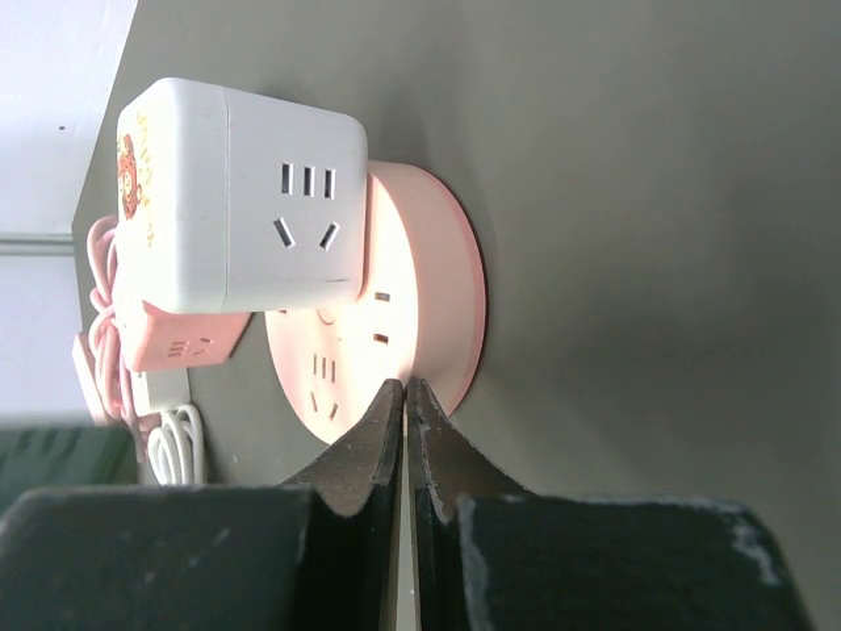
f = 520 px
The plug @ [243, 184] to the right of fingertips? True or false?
False.
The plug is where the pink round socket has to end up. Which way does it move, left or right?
Left.
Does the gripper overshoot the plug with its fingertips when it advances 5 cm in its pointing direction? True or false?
True.
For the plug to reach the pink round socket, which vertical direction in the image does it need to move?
Down.
